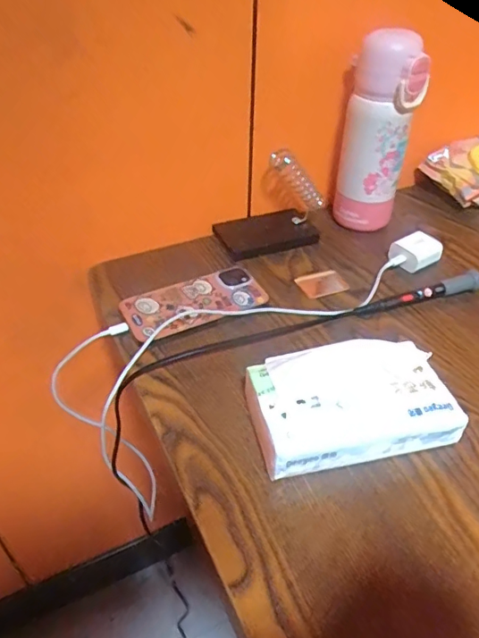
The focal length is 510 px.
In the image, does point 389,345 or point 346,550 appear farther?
point 389,345

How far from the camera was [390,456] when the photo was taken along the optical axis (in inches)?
15.12

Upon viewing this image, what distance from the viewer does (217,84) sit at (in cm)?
61.8

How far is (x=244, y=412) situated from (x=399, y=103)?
342mm

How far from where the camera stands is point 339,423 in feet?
1.210

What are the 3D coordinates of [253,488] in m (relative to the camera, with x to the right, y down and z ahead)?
(0.010, 0.124, 0.371)

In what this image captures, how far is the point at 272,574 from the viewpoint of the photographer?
1.077 feet

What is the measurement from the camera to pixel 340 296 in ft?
1.726

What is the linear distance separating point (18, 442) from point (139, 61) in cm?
60.5

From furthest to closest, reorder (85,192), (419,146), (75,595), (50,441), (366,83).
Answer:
(75,595) > (50,441) > (419,146) > (366,83) > (85,192)

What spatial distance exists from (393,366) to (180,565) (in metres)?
0.847

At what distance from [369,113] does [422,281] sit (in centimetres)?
19.0

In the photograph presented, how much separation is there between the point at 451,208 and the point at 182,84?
376 millimetres

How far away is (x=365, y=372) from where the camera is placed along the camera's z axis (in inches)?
15.52

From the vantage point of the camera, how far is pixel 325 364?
403mm

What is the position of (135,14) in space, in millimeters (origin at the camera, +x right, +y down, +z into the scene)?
(-84, -246, 410)

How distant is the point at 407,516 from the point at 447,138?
21.87 inches

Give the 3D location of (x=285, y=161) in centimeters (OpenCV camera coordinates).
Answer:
(4.9, -16.9, 54.2)

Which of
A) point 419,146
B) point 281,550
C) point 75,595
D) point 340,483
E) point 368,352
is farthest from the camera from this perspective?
point 75,595

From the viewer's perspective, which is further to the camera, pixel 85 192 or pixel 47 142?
pixel 85 192

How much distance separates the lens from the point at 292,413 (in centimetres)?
37.1

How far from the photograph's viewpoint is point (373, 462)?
386 mm

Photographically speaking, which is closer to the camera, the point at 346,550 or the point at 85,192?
the point at 346,550
